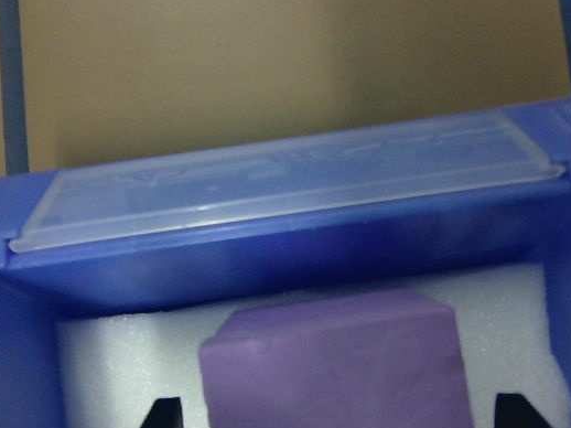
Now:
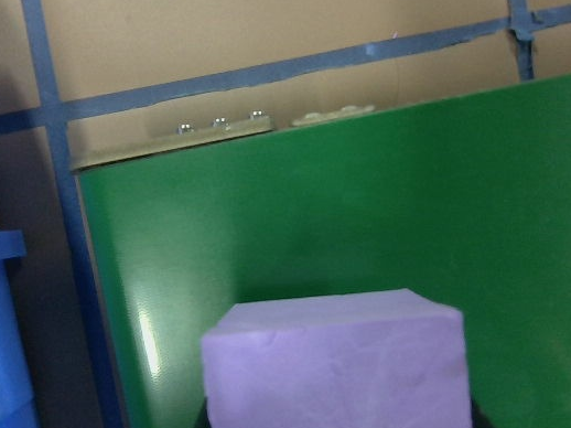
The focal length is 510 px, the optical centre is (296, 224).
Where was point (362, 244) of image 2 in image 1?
out of view
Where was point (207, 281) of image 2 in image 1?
out of view
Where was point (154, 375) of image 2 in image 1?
out of view
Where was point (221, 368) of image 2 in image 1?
moved
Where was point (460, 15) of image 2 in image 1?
out of view
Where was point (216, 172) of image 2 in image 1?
out of view
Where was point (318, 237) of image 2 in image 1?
out of view
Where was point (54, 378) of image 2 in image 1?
out of view
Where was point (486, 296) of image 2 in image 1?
out of view
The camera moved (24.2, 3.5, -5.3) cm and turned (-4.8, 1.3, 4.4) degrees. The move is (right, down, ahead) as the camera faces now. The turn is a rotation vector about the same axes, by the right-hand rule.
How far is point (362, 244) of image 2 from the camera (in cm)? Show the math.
In image 1: out of view, so can't triangulate
Depth ≈ 18.9 cm
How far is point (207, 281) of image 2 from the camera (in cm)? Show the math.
In image 1: out of view, so can't triangulate
Depth ≈ 18.9 cm
